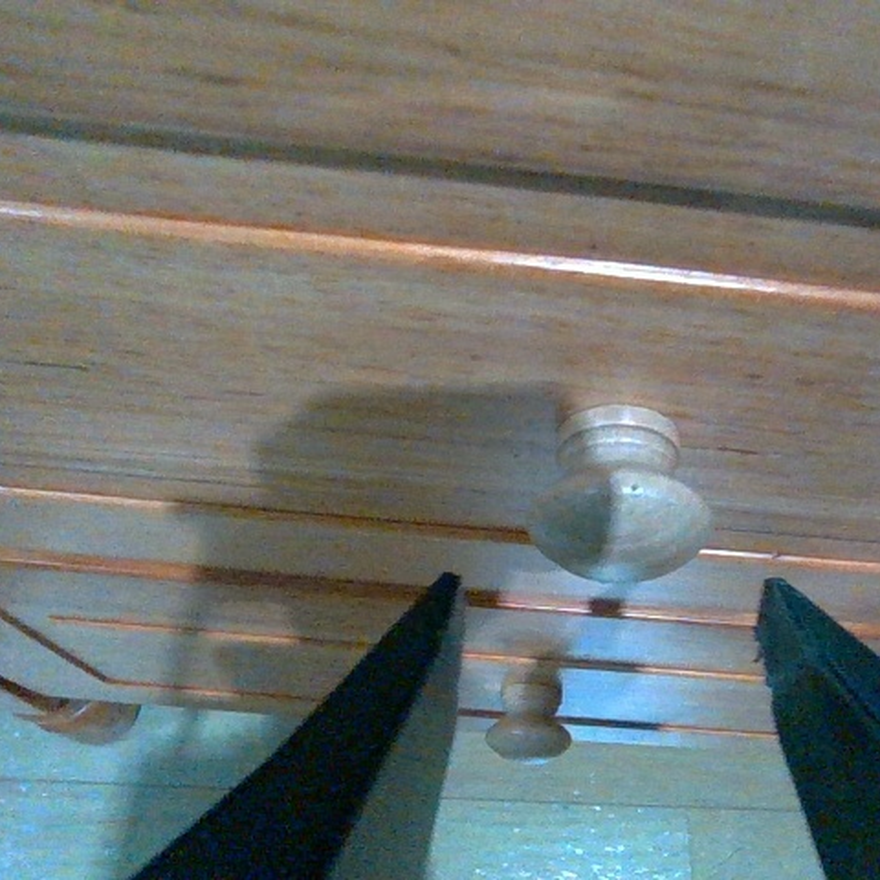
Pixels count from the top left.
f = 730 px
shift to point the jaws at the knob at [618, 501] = Right 0.0cm, up 1.9cm.
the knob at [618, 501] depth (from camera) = 9.0cm.
